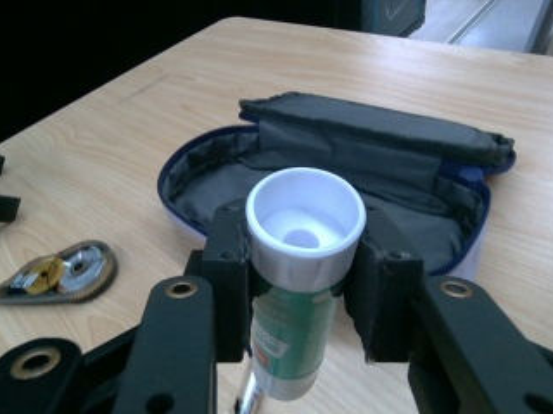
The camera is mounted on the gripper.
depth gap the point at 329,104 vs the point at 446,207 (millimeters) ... 92
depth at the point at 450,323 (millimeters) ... 62
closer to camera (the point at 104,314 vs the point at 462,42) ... point at 104,314
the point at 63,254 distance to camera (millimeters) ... 275
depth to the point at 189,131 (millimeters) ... 397
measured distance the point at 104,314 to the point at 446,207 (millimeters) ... 244
